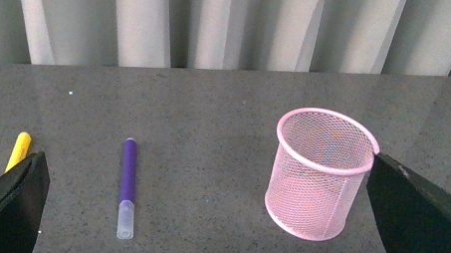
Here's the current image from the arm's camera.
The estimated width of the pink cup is seventy-three millimetres.
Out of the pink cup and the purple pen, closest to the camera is the pink cup.
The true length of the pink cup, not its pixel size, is one hundred twenty-three millimetres.
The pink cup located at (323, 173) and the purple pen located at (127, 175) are two hundred five millimetres apart.
